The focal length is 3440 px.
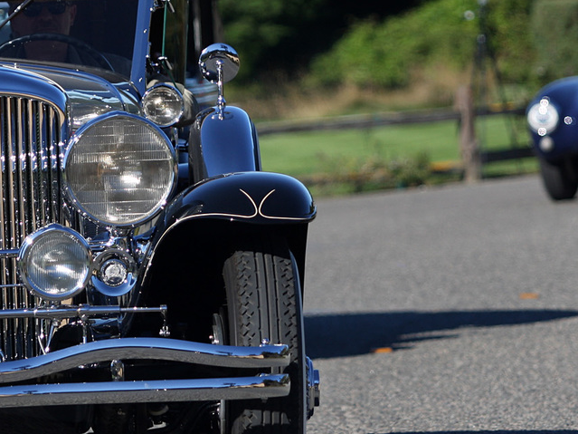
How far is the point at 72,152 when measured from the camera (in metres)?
10.1

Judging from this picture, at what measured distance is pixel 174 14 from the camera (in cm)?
1258

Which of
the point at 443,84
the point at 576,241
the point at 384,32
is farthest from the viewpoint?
the point at 384,32

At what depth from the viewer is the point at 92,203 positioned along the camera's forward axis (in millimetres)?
10190

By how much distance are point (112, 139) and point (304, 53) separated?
6513 cm

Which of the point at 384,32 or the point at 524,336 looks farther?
the point at 384,32

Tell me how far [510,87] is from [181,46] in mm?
49148

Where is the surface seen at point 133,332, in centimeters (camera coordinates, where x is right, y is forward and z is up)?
(-48, 1051, -35)

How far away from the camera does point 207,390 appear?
30.7ft

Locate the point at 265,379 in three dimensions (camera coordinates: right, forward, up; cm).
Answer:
(-6, 945, -44)

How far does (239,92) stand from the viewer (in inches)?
2652

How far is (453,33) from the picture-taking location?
226 ft

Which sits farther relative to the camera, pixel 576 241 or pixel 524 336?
pixel 576 241

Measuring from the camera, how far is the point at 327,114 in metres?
57.8

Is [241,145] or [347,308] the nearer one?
[241,145]

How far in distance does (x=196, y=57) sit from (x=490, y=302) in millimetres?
2714

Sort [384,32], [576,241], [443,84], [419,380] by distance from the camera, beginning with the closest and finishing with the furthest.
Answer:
1. [419,380]
2. [576,241]
3. [443,84]
4. [384,32]

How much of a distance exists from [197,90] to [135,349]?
873cm

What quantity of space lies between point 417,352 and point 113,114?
7869mm

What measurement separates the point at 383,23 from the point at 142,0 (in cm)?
6639

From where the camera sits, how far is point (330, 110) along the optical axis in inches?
2318

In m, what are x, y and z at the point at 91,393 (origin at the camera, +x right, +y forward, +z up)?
(-0.53, 9.28, -0.48)

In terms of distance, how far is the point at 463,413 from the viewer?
563 inches
